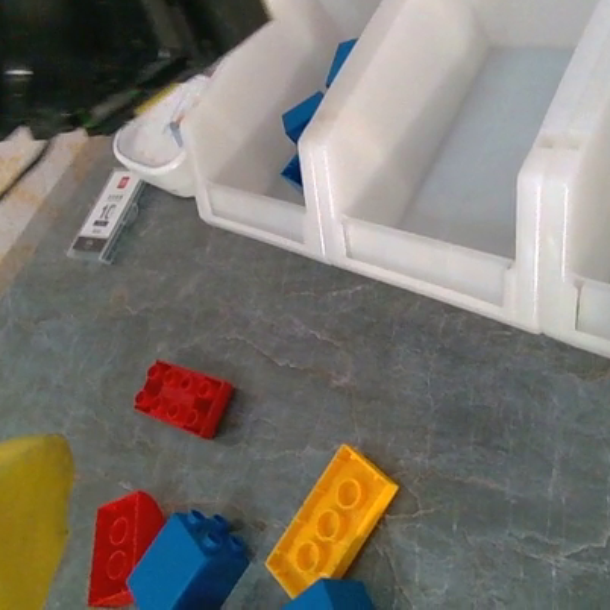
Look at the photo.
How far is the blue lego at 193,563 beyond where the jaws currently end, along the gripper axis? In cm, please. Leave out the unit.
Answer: 10.5
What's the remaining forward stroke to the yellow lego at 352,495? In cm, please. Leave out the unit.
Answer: 11.9
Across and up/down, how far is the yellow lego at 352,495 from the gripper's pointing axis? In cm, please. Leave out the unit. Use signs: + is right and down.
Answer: -0.8, 14.5
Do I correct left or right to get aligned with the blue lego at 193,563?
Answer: left
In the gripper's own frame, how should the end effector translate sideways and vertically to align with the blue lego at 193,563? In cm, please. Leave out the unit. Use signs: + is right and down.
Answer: -7.9, 17.2
